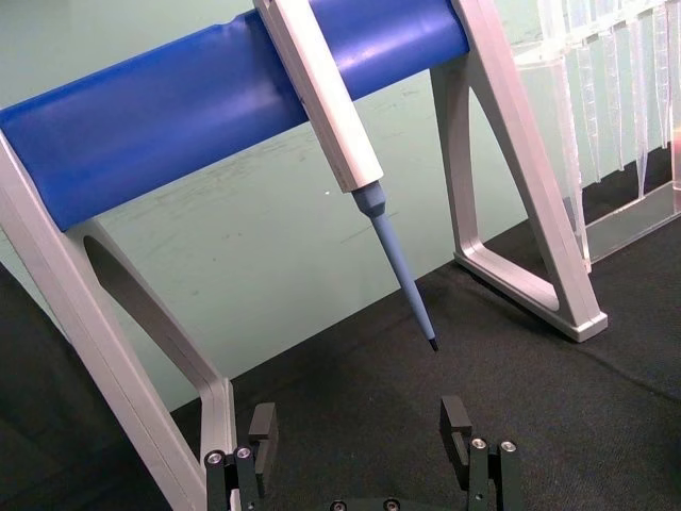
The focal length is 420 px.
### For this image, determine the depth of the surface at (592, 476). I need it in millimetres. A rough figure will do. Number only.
218

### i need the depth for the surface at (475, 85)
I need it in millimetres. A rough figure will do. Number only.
265

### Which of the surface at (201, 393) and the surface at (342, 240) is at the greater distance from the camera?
surface at (342, 240)

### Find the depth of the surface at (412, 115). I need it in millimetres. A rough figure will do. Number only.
711

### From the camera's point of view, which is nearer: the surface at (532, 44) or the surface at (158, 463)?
surface at (158, 463)

